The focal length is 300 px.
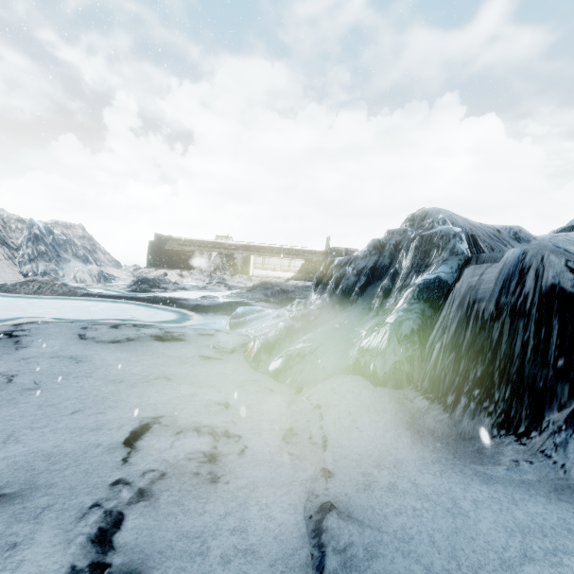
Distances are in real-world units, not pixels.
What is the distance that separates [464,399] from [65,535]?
188 inches

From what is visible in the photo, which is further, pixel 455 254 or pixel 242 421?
pixel 455 254

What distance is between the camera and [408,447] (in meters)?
4.17

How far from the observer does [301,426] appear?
4987mm

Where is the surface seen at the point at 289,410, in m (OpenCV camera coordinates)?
(0.05, 2.31, 5.60)

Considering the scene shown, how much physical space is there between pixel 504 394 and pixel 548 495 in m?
1.24

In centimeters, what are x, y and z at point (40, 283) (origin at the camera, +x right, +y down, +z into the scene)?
(-1482, -20, 1794)

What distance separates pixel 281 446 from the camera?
440 centimetres

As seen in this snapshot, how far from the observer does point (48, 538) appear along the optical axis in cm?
252

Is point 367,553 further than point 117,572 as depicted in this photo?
Yes

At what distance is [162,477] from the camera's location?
3.45 meters

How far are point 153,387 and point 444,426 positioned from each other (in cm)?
532

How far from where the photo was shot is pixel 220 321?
14240 mm

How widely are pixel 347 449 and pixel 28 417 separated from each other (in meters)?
4.97

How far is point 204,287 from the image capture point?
2837 cm

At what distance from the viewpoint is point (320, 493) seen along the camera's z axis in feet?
11.6

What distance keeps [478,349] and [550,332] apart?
0.92m

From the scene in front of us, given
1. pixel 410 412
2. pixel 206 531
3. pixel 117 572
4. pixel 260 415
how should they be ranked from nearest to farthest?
pixel 117 572
pixel 206 531
pixel 410 412
pixel 260 415

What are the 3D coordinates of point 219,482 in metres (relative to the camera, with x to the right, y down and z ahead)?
(-0.80, 2.31, 3.53)

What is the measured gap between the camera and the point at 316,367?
6.77m

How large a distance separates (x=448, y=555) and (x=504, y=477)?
4.03ft

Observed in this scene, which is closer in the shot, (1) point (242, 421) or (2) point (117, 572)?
(2) point (117, 572)

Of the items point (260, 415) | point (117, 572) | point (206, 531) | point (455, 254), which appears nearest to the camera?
point (117, 572)
